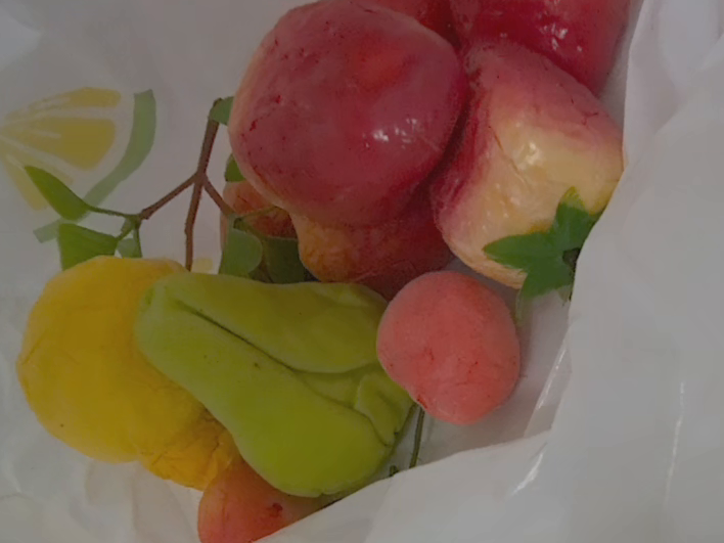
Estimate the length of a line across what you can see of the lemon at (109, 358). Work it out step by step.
Physical size ≈ 5.9 cm
Endpoints: (81, 263), (140, 461)
Apparent size = √((140 - 81)² + (461 - 263)²) = 207 px
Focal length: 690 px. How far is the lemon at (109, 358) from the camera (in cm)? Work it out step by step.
Distance from the camera = focal length × physical size / apparent size = 690 × 5.9 / 207 = 19.7 cm
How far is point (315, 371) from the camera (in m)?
0.187
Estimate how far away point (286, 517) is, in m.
0.204
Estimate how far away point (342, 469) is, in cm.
19.2
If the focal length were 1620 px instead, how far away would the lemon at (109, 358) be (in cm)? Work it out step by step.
Distance from the camera = focal length × physical size / apparent size = 1620 × 5.9 / 207 = 46.2 cm
